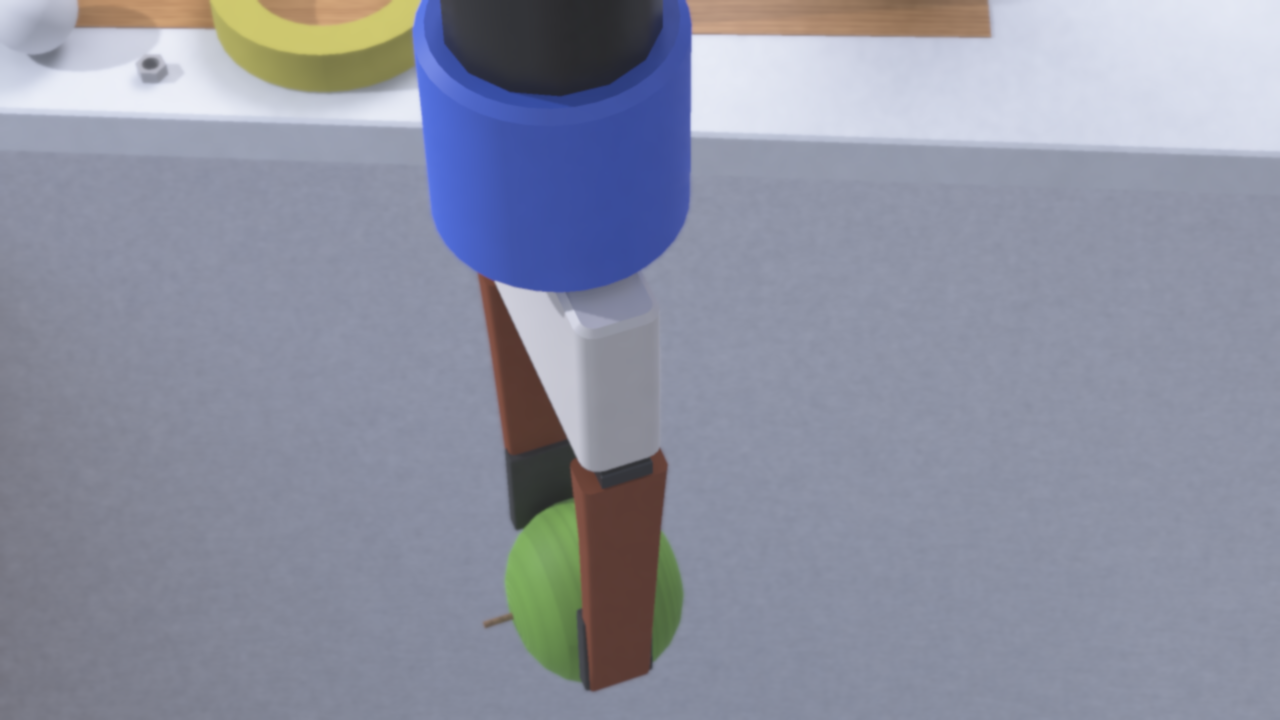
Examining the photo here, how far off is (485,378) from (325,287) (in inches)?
7.40

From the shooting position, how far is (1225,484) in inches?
86.64

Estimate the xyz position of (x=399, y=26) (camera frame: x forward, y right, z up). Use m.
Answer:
(1.175, -0.111, 0.154)

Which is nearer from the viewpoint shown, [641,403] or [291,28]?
[641,403]

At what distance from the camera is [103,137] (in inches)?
46.81

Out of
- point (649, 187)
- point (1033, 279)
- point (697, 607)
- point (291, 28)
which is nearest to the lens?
point (649, 187)

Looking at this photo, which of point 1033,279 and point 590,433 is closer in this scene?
point 590,433

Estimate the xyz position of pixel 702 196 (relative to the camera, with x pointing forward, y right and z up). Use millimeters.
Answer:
(2425, 59, 156)

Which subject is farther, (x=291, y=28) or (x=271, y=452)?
(x=271, y=452)

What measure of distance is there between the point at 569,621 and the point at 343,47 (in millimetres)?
424

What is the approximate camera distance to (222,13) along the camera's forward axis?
3.879ft

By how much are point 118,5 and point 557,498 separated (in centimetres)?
47.3

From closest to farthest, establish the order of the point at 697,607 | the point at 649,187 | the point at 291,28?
1. the point at 649,187
2. the point at 291,28
3. the point at 697,607

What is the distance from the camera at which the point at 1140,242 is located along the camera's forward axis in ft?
7.812

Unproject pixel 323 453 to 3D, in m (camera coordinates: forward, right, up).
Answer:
(2.233, -0.277, -0.082)

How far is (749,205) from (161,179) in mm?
565

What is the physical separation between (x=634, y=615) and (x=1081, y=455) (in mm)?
1478

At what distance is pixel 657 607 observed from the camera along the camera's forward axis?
834 mm

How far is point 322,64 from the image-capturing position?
1.168m

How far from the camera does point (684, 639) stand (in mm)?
2105

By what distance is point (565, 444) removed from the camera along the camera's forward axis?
845mm

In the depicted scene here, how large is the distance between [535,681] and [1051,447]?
50.5 cm

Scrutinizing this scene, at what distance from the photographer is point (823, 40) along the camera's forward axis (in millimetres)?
1203
